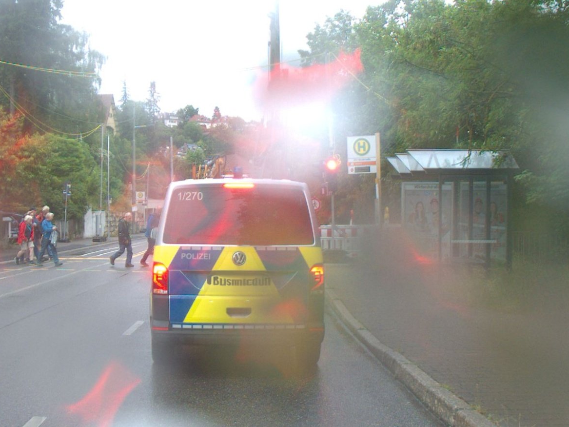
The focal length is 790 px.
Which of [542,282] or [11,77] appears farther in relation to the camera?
[11,77]

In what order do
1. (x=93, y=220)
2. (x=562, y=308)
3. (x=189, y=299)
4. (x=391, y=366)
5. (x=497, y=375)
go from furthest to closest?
(x=93, y=220) > (x=562, y=308) > (x=391, y=366) > (x=189, y=299) > (x=497, y=375)

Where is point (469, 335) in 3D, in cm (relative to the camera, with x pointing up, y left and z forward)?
(-148, -234, 1021)

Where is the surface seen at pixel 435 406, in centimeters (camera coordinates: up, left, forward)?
(-154, -125, 669)

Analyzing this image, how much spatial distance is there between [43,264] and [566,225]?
15.0m

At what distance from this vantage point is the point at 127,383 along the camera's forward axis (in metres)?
7.61

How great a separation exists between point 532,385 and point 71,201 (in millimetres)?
39020

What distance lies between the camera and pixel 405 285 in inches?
659

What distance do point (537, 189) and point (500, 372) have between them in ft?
40.9

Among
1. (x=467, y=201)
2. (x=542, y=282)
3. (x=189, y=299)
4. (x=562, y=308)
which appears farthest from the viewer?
(x=467, y=201)

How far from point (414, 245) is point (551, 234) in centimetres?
590

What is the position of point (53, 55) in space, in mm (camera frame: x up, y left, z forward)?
(8653, 13296, 44508)

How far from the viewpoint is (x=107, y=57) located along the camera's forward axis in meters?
64.7

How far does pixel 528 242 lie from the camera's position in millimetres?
24088

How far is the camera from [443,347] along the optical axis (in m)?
8.97

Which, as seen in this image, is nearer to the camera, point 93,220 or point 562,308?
point 562,308

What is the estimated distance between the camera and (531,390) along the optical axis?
668 centimetres

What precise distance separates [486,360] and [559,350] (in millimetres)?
1406

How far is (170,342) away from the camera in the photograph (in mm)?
7701

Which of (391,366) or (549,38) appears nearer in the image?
(391,366)

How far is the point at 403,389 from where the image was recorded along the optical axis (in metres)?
7.43

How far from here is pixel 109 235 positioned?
4648cm

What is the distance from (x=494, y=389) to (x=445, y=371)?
36.9 inches
